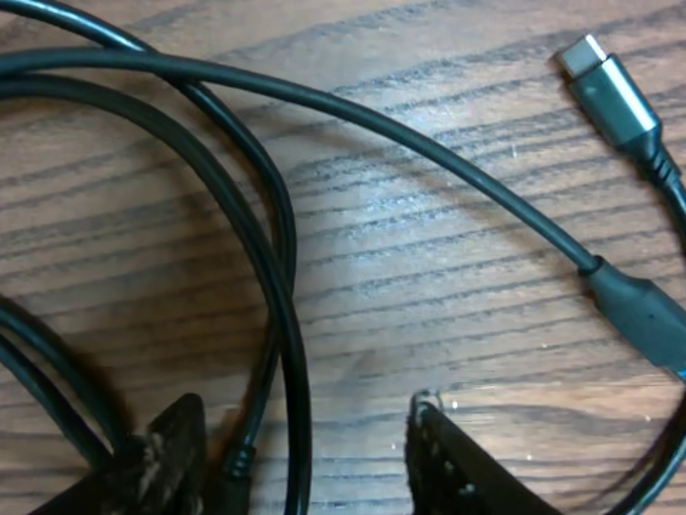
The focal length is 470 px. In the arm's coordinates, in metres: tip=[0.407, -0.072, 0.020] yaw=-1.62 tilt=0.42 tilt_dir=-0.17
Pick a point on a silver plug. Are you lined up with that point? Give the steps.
Silver plug: at (605, 86)
Where the gripper would land: (304, 388)
Gap right in the picture: about 0.074 m
Gap up in the picture: about 0.076 m
Picture right, in the arm's axes = (cos(yaw), sin(yaw)) = (cos(-1.62), sin(-1.62)) = (-0.049, -0.999)
Picture up, in the arm's axes = (-sin(yaw), cos(yaw)) = (0.999, -0.049)
Move = gap right * picture right + gap up * picture up = 0.074 * (-0.049, -0.999) + 0.076 * (0.999, -0.049) = (0.072, -0.078) m
New position = tip + move = (0.407, -0.072) + (0.072, -0.078) = (0.479, -0.150) m
Length of the move = sqrt(0.072^2 + (-0.078)^2) = 0.106 m
Lined up (within 0.02 m)? 0.106 >= 0.02, so no
